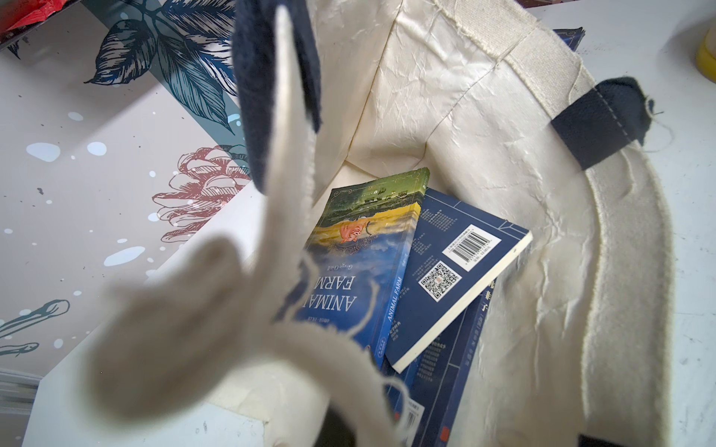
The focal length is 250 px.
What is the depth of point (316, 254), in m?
0.292
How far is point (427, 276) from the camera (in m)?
0.205
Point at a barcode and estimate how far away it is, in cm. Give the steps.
Location: (471, 247)
Endpoints: (455, 261), (486, 231)
Span in pixels = sqrt((486 - 455)**2 + (261 - 231)**2) = 43 px
Actual span ~ 3.4 cm
Depth = focal length * actual span / span in pixels = 250 * 3.4 / 43 = 19.8 cm
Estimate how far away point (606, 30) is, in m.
0.372
